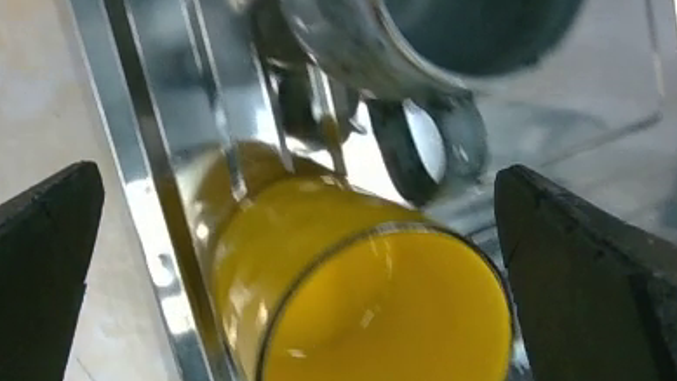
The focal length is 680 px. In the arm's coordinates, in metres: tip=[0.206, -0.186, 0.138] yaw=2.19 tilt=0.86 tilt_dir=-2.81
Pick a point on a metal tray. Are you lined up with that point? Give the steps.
Metal tray: pixel (665, 110)
Where the gripper would land, going straight down: (204, 127)
Offset right in the picture ~ 0.234 m
Offset up in the picture ~ -0.001 m
Picture right, in the arm's axes = (cos(yaw), sin(yaw)) = (cos(2.19), sin(2.19)) = (-0.580, 0.814)
Picture up, in the arm's axes = (-sin(yaw), cos(yaw)) = (-0.814, -0.580)
Move = offset right * picture right + offset up * picture up = 0.234 * (-0.580, 0.814) + (-0.001) * (-0.814, -0.580) = (-0.135, 0.191) m
New position = tip + move = (0.206, -0.186) + (-0.135, 0.191) = (0.071, 0.005) m
Length of the move = sqrt((-0.135)**2 + 0.191**2) = 0.234 m
Lined up (within 0.02 m)? 0.234 >= 0.02, so no
